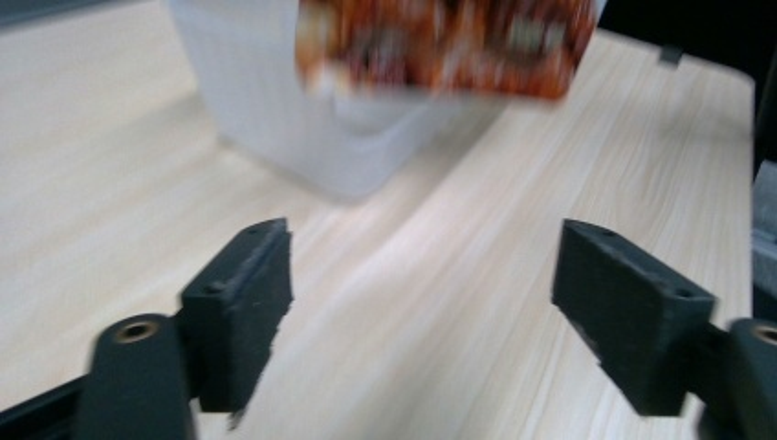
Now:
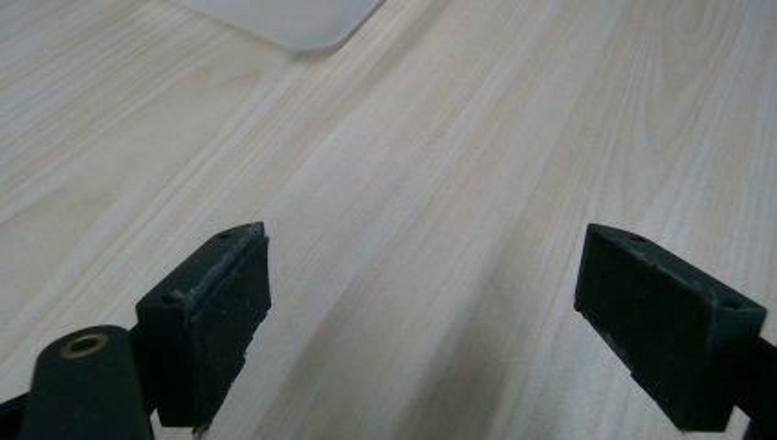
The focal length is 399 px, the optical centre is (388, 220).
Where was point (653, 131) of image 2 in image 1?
hidden
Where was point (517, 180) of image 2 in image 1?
[500, 312]
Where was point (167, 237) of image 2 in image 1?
hidden
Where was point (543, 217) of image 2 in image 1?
[519, 343]
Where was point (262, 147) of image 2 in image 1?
[308, 272]
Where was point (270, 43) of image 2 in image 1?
[317, 189]
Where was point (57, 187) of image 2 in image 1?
[151, 292]
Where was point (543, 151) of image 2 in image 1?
[520, 290]
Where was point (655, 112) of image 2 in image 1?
hidden
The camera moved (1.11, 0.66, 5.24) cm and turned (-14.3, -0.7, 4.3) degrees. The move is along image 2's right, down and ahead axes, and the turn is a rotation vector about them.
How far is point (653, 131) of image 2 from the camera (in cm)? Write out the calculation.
Match in image 1: hidden, so can't triangulate
Depth ≈ 17.3 cm
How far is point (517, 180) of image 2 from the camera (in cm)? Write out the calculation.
Match in image 1: (500, 312)
Lens distortion: small
With the camera's turn undone = (500, 312) rotated by (14.3, 0.7, -4.3) degrees = (505, 202)
Shift in y = 202 − 180 = 22 px
Pixels from centre = 202 − 220 = -18 px
Depth = (focal length × move down − pixels from centre × move ahead) ÷ shift = (399 × 0.66 − (-18) × 5.24) ÷ 22 = (263.34 − (-94.32)) ÷ 22 = 357.66 ÷ 22 = 16.3 cm
